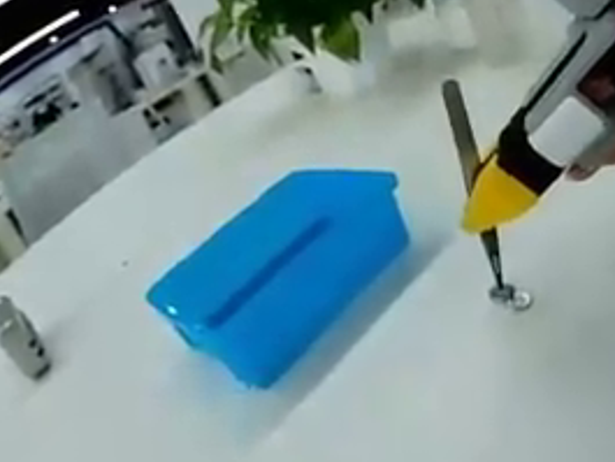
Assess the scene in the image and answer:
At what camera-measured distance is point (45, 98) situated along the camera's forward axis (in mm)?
4819

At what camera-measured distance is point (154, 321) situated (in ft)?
1.406

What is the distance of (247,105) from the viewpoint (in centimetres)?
107.8

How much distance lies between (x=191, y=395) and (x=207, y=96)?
12.972 feet

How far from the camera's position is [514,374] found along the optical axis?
0.220m

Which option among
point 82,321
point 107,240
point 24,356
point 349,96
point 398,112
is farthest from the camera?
point 349,96

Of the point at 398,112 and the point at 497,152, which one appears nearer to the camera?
the point at 497,152

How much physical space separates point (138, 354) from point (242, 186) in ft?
0.928

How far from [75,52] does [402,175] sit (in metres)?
5.570

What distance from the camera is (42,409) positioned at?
1.285 ft

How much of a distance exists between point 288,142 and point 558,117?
0.536 meters

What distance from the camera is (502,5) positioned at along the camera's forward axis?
570mm

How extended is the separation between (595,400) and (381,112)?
51.3 centimetres

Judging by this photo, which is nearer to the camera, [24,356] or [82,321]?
[24,356]

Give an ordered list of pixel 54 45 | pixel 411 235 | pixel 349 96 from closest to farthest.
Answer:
1. pixel 411 235
2. pixel 349 96
3. pixel 54 45

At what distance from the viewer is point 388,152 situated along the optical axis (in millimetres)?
516

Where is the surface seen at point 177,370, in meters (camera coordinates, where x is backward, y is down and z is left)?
(-0.350, 0.103, 0.099)

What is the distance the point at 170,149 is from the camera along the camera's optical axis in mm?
1069

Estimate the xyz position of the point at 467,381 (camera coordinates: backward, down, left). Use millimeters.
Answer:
(-230, 76, -81)

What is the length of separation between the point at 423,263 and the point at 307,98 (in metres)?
0.622

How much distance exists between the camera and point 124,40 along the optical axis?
5075 millimetres

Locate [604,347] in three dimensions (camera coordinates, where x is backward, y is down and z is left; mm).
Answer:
(-206, 55, -146)

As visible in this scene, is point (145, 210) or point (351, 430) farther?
point (145, 210)
